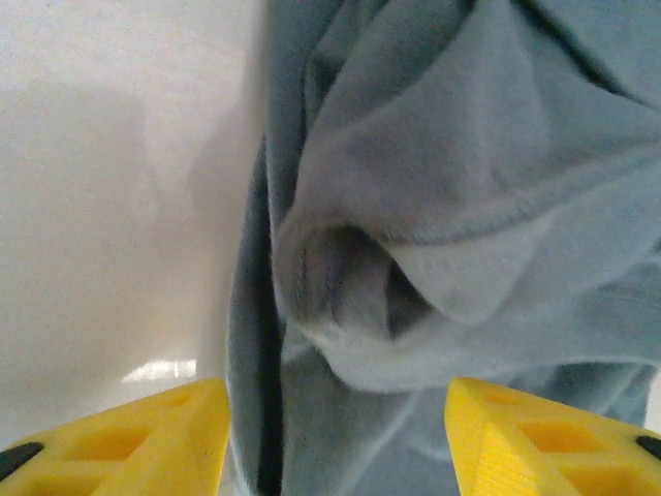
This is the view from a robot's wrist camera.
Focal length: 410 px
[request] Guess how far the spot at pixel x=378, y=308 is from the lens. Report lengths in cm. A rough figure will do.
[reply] Roughly 9 cm.
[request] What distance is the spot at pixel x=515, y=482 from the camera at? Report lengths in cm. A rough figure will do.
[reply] I'd say 6 cm.
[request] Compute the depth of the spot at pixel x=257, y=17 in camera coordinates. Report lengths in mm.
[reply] Approximately 100 mm.
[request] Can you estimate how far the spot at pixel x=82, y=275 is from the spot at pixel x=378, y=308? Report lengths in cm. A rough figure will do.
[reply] The distance is about 7 cm.
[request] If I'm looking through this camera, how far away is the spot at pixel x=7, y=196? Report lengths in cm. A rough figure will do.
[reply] 8 cm, roughly.
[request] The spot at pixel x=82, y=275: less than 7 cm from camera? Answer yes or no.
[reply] no
